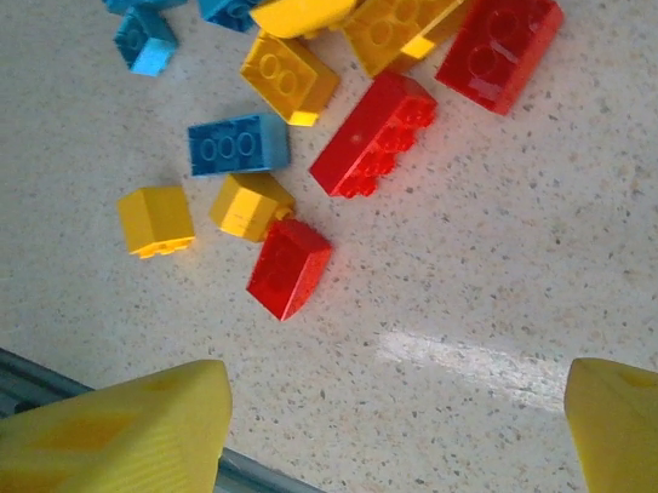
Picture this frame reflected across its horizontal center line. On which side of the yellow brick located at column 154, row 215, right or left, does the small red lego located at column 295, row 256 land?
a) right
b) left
a)

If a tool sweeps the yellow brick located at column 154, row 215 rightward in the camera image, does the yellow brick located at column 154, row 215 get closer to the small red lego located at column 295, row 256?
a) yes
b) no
a)

